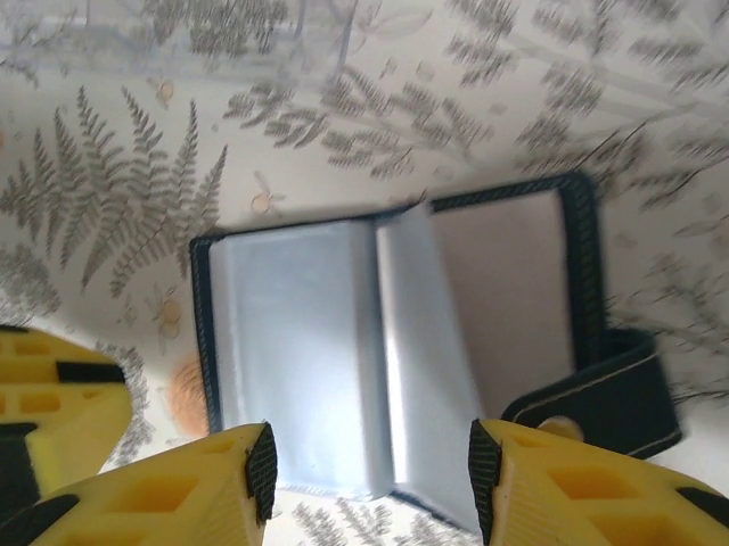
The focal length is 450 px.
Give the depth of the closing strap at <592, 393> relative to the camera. ~0.103 m
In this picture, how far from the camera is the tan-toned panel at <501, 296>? ~0.143 m
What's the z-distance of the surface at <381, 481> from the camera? ~0.157 m
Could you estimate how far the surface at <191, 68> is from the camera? ~0.193 m
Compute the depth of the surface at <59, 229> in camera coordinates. ~0.227 m
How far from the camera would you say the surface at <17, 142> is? ~0.237 m
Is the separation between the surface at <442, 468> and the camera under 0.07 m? No
